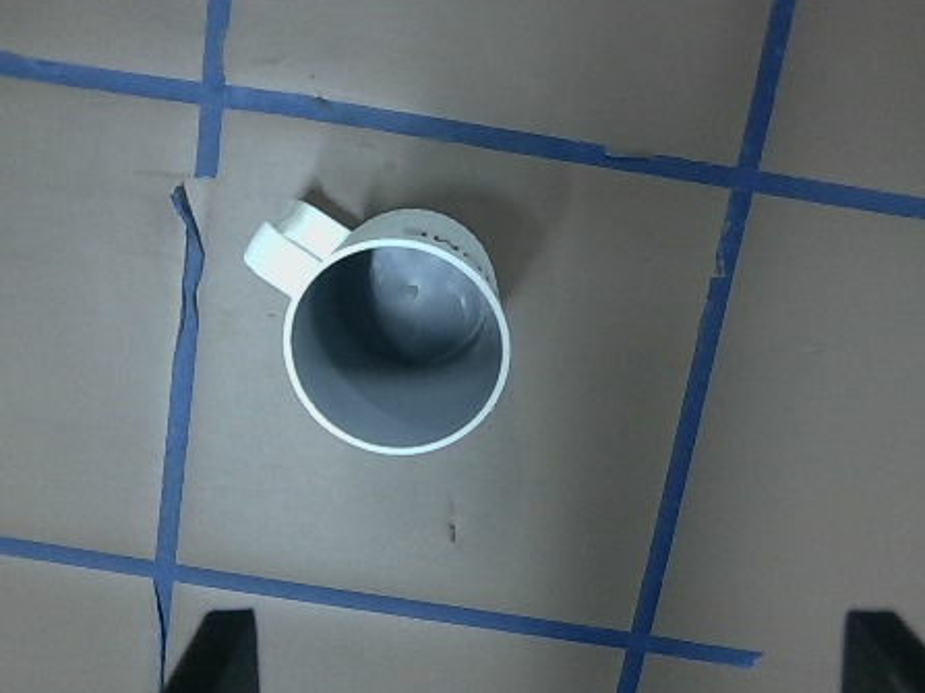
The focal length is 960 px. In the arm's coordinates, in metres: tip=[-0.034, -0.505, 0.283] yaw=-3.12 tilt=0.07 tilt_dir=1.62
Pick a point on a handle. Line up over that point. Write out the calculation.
Handle: pixel (286, 253)
Where the gripper would land: (504, 339)
Error right in the picture ≈ -0.081 m
Error up in the picture ≈ 0.036 m
Picture right, in the arm's axes = (cos(yaw), sin(yaw)) = (cos(-3.12), sin(-3.12)) = (-1.000, -0.022)
Picture up, in the arm's axes = (-sin(yaw), cos(yaw)) = (0.022, -1.000)
Move = error right × picture right + error up × picture up = -0.081 × (-1.000, -0.022) + 0.036 × (0.022, -1.000) = (0.082, -0.034) m
Target = tip + move = (-0.034, -0.505) + (0.082, -0.034) = (0.048, -0.539) m
Length of the move = √(0.082² + (-0.034)²) = 0.089 m
Already lined up (within 0.02 m)? 0.089 ≥ 0.02, so no
